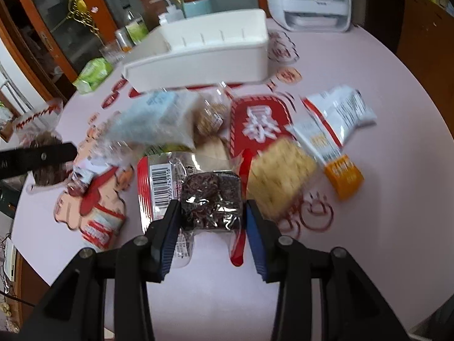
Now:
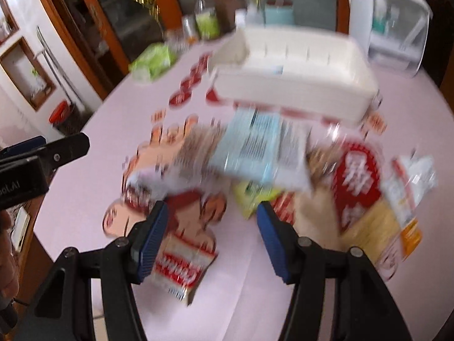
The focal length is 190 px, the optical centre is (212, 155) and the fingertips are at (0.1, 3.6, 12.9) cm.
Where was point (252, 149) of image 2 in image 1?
[142, 118]
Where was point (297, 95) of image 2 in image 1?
[196, 68]
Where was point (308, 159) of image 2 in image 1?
[195, 116]
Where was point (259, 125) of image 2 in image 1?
[156, 100]
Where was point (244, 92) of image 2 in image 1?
[152, 79]
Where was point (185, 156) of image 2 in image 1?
[101, 140]
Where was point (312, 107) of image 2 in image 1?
[213, 76]
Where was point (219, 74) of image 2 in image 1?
[129, 69]
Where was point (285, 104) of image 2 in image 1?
[192, 82]
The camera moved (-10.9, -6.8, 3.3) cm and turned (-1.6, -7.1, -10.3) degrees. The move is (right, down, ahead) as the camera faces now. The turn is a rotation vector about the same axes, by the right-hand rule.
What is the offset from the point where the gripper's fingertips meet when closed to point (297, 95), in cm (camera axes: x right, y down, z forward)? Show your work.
Match in image 1: (196, 68)
Lens distortion: too large to triangulate
Depth by eye ≈ 28.6 cm
Right of the camera ≈ 14.3 cm
Down from the camera ≈ -10.1 cm
Offset = (right, down, depth) − fingertips = (14.3, -10.1, 28.6) − (0.1, 3.6, 12.9) = (14.2, -13.7, 15.7) cm
If I closed now, would that point be between the fingertips? no
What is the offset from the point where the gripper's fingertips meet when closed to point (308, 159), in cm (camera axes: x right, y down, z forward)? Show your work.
Match in image 1: (195, 116)
Lens distortion: too large to triangulate
Depth by eye ≈ 23.8 cm
Right of the camera ≈ 13.3 cm
Down from the camera ≈ 0.7 cm
Offset = (right, down, depth) − fingertips = (13.3, 0.7, 23.8) − (0.1, 3.6, 12.9) = (13.2, -2.9, 10.9) cm
If I closed now, would that point be between the fingertips? no
